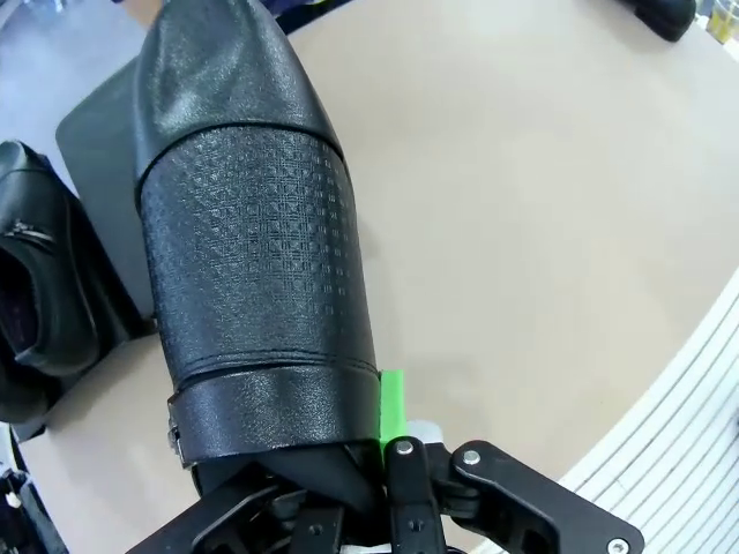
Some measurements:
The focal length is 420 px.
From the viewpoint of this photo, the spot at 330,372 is 0.10 m away.
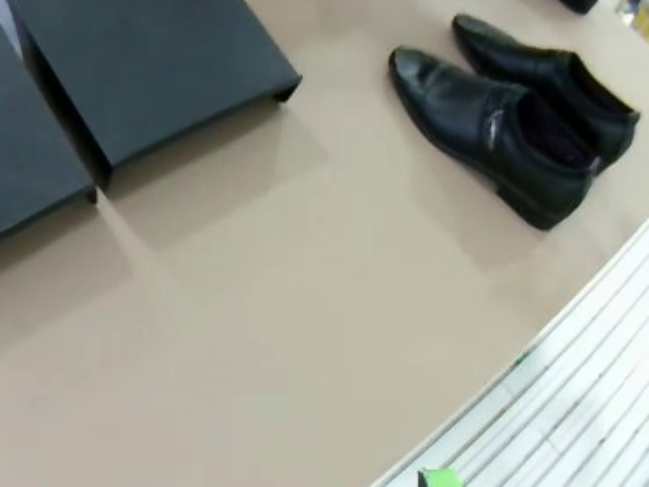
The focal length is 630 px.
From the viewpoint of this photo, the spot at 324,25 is 0.76 m away.
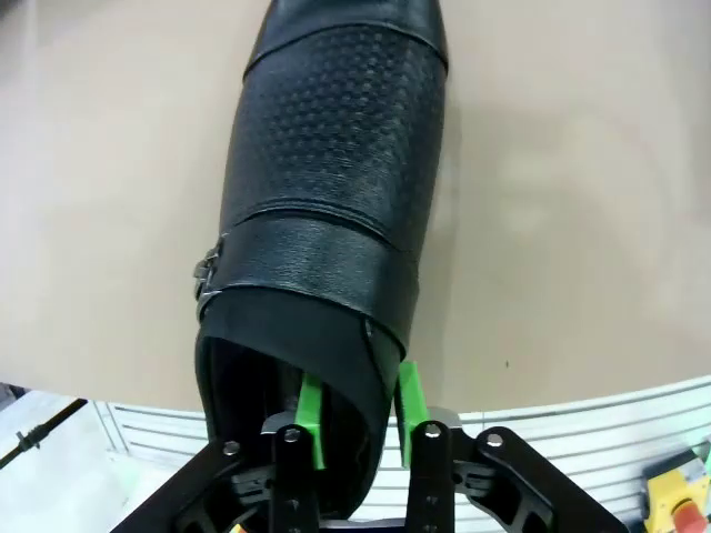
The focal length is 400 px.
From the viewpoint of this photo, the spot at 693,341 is 0.17 m away.
